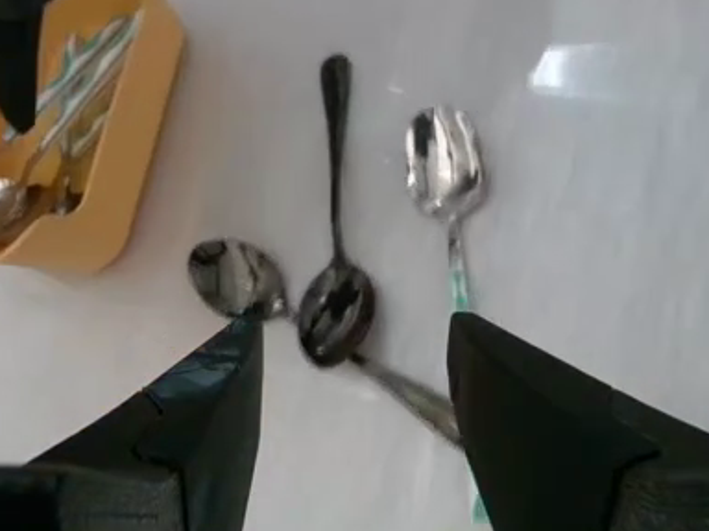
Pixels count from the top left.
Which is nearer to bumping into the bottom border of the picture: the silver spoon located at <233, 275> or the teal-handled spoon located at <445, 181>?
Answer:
the silver spoon
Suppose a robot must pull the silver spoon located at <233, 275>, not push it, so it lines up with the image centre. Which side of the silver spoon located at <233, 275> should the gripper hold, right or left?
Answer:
right
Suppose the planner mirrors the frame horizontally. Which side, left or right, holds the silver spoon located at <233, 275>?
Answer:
right
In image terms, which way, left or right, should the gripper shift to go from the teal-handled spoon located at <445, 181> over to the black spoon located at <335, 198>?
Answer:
left
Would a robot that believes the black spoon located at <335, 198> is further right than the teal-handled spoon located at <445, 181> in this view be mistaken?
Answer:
yes
